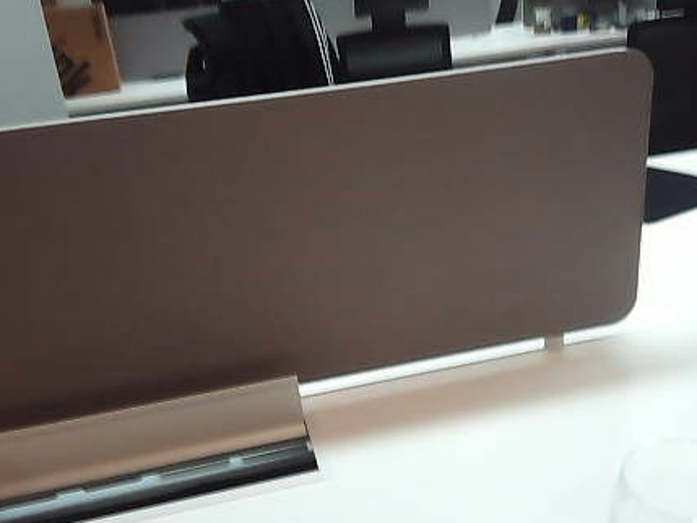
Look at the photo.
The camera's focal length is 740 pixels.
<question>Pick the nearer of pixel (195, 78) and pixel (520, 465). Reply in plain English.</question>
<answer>That would be pixel (520, 465).</answer>
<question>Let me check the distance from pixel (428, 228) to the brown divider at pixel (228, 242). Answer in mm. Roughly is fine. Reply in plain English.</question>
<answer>209 mm or so.</answer>
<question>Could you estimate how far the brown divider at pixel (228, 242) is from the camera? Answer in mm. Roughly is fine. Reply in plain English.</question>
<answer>Roughly 738 mm from the viewpoint.</answer>
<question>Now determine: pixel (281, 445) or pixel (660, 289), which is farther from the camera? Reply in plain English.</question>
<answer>Farther: pixel (660, 289)</answer>
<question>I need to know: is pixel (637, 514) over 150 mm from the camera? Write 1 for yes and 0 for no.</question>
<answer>1</answer>
